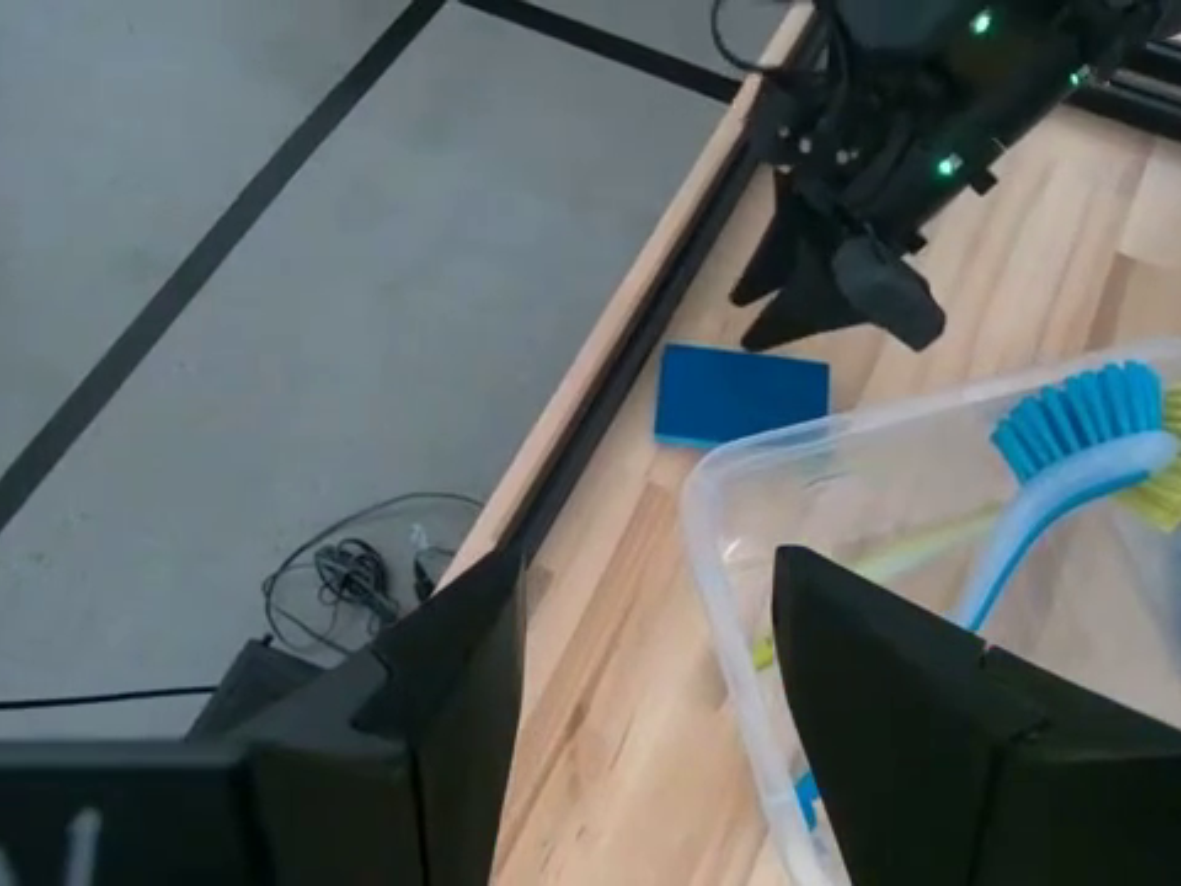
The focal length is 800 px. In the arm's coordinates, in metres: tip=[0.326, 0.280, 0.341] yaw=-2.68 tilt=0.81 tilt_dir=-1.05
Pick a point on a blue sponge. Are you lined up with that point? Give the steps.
Blue sponge: at (736, 395)
Going straight down, the gripper lands at: (647, 780)
Offset right in the image ≈ 0.064 m
Offset up in the image ≈ 0.221 m
Image right, in the arm's axes = (cos(yaw), sin(yaw)) = (cos(-2.68), sin(-2.68)) = (-0.895, -0.445)
Image up, in the arm's axes = (-sin(yaw), cos(yaw)) = (0.445, -0.895)
Move = offset right × image right + offset up × image up = 0.064 × (-0.895, -0.445) + 0.221 × (0.445, -0.895) = (0.041, -0.226) m
Goal = tip + move = (0.326, 0.280) + (0.041, -0.226) = (0.367, 0.054) m
Distance to move = √(0.041² + (-0.226)²) = 0.230 m
Lined up (within 0.02 m)? 0.230 ≥ 0.02, so no
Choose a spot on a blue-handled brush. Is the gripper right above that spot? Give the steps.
Blue-handled brush: at (1103, 439)
Going straight down, the gripper lands at: (647, 780)
Offset right in the image ≈ 0.188 m
Offset up in the image ≈ 0.115 m
Image right, in the arm's axes = (cos(yaw), sin(yaw)) = (cos(-2.68), sin(-2.68)) = (-0.895, -0.445)
Image up, in the arm's axes = (-sin(yaw), cos(yaw)) = (0.445, -0.895)
Move = offset right × image right + offset up × image up = 0.188 × (-0.895, -0.445) + 0.115 × (0.445, -0.895) = (-0.117, -0.187) m
Goal = tip + move = (0.326, 0.280) + (-0.117, -0.187) = (0.209, 0.093) m
Distance to move = √((-0.117)² + (-0.187)²) = 0.221 m
Lined up (within 0.02 m)? 0.221 ≥ 0.02, so no
